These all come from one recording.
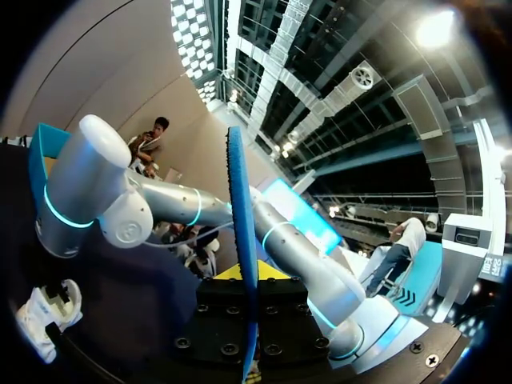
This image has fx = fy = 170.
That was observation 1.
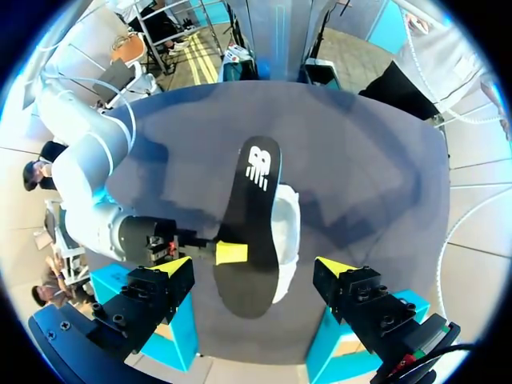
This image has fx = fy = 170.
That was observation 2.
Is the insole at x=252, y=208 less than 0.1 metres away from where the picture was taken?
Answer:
no
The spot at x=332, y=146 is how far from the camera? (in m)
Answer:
Relative to the camera, the spot at x=332, y=146 sits at a depth of 0.40 metres.
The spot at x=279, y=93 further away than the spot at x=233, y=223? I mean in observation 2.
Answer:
yes
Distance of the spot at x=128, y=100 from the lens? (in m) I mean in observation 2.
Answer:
The distance between the lens and the spot at x=128, y=100 is 0.94 metres.
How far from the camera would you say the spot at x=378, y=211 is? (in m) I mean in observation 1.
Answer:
The spot at x=378, y=211 appears at a camera distance of 5.69 metres.
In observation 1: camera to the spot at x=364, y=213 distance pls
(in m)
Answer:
The camera is separated from the spot at x=364, y=213 by 6.52 metres.
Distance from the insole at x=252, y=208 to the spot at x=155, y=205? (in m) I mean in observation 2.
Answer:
The distance from the spot at x=155, y=205 to the insole at x=252, y=208 is 0.37 metres.
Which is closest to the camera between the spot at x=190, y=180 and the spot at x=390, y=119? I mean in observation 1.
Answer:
Of the spot at x=390, y=119 and the spot at x=190, y=180, the one nearer the lens is the spot at x=190, y=180.
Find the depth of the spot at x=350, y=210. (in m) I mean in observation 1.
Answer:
The z-distance from the camera to the spot at x=350, y=210 is 7.24 metres.
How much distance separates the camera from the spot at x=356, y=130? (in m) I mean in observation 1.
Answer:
The camera is separated from the spot at x=356, y=130 by 4.20 metres.
